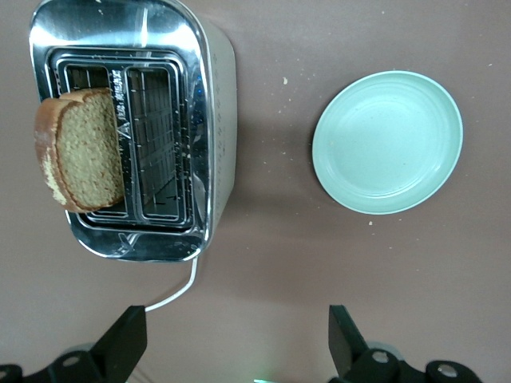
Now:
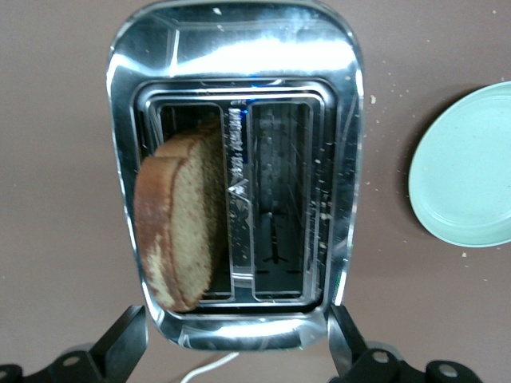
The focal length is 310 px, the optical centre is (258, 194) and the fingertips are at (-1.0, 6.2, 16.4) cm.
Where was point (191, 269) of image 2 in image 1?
[86, 183]
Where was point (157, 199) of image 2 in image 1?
[48, 123]
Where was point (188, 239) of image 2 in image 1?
[81, 160]
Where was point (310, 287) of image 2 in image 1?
[182, 211]
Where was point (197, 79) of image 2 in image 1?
[90, 47]
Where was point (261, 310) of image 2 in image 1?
[149, 227]
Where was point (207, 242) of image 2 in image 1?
[110, 172]
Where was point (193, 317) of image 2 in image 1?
[99, 228]
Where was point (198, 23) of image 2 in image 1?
[85, 7]
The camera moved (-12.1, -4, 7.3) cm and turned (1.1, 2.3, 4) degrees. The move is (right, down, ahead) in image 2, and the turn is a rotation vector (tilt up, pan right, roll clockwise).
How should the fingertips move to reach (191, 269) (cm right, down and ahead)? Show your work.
Match in image 1: (86, 183)
Lens distortion: small
Corrected for the turn = (86, 183) rotated by (-1.1, -2.3, -4) degrees = (69, 202)
Shift in x = 69 - 191 = -122 px
Pixels from centre = 69 - 258 = -189 px
Depth = (focal length × move right - pixels from centre × move ahead) / shift = (310 × (-12.1) - (-189) × 7.3) / (-122) = (-3751 - (-1379.7)) / (-122) = -2371.3 / (-122) = 19.4 cm
Right of the camera = (x - centre x) × depth / focal length = (191 - 258) × 19.4 / 310 = -4.2 cm
Down from the camera = (y - centre y) × depth / focal length = (269 - 194) × 19.4 / 310 = 4.7 cm
From the fingertips = (right, down, depth) - fingertips = (-4.2, 4.7, 19.4) - (-1.0, 6.2, 16.4) = (-3.2, -1.5, 3.0) cm
Would the fingertips close on that exact spot? no
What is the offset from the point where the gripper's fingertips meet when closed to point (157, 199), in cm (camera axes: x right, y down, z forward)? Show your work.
Match in image 1: (48, 123)
Lens distortion: small
Corrected for the turn = (48, 123) rotated by (-1.1, -2.3, -4) degrees = (26, 143)
Shift in x = 26 - 157 = -131 px
Pixels from centre = 26 - 258 = -232 px
Depth = (focal length × move right - pixels from centre × move ahead) / shift = (310 × (-12.1) - (-232) × 7.3) / (-131) = (-3751 - (-1693.6)) / (-131) = -2057.4 / (-131) = 15.7 cm
Right of the camera = (x - centre x) × depth / focal length = (157 - 258) × 15.7 / 310 = -5.1 cm
Down from the camera = (y - centre y) × depth / focal length = (199 - 194) × 15.7 / 310 = 0.3 cm
From the fingertips = (right, down, depth) - fingertips = (-5.1, 0.3, 15.7) - (-1.0, 6.2, 16.4) = (-4.1, -5.9, -0.7) cm
Would the fingertips close on that exact spot? no
